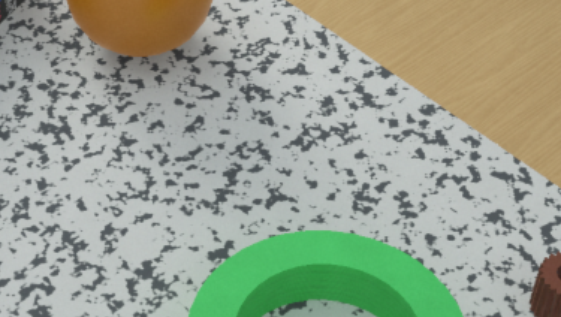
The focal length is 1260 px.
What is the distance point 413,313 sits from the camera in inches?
20.09

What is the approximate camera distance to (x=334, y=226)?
1.876 ft

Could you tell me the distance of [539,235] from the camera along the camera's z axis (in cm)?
57.5

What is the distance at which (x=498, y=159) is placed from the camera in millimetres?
609

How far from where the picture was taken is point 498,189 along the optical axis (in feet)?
1.950

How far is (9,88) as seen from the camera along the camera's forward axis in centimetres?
62.4

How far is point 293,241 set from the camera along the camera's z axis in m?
0.532

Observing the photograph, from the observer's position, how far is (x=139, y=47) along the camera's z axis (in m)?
0.617

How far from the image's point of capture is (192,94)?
2.063ft
